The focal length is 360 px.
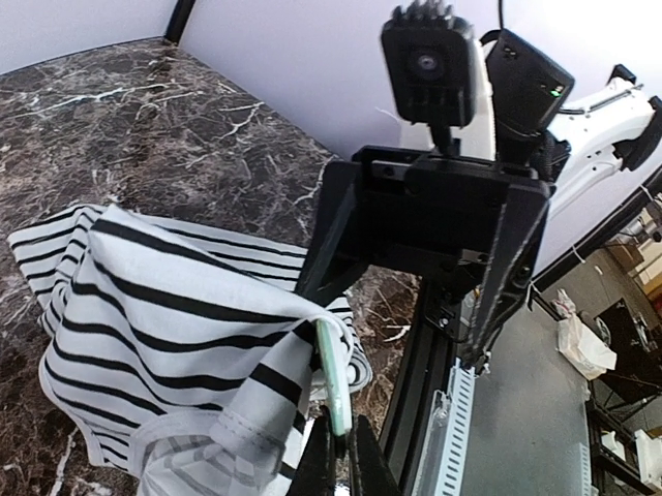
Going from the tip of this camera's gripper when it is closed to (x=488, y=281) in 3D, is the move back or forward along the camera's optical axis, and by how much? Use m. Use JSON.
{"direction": "forward", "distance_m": 0.030}

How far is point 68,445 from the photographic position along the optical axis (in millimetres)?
184

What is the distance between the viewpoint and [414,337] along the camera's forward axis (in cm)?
45.0

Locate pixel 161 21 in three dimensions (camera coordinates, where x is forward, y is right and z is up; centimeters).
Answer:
(62.1, -36.4, 50.1)

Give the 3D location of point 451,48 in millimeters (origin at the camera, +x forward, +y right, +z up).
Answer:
(115, 48, 75)

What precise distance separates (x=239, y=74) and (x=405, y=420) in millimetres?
716

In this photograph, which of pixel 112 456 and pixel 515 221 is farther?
pixel 112 456

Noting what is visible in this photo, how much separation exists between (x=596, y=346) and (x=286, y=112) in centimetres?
86.1

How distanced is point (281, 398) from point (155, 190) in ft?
1.15

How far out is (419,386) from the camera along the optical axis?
399 millimetres

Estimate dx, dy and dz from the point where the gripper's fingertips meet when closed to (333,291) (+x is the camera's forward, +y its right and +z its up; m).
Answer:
(0.076, 0.001, 0.032)

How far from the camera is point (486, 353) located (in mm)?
495

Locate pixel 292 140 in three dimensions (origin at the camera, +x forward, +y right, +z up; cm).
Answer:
(60.1, -5.9, 18.6)

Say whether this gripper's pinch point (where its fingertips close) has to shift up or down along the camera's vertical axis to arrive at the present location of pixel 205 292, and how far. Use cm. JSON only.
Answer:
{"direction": "up", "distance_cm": 3.7}

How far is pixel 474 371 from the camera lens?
1.543 ft

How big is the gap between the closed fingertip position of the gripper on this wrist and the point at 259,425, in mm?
24

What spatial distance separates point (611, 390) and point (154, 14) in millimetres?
3913

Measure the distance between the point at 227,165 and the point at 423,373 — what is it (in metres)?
0.38

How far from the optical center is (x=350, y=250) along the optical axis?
0.605ft

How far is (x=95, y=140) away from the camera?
369 mm

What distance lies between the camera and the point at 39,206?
0.28 m

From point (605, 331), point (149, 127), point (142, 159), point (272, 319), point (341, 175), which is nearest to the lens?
point (272, 319)

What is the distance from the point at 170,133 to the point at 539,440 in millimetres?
731

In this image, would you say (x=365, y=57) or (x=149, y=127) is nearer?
(x=149, y=127)

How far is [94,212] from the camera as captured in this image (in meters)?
0.31

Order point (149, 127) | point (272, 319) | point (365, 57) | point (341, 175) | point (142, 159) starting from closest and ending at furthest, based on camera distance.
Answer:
point (272, 319) < point (341, 175) < point (142, 159) < point (149, 127) < point (365, 57)

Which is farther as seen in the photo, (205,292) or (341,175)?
(341,175)
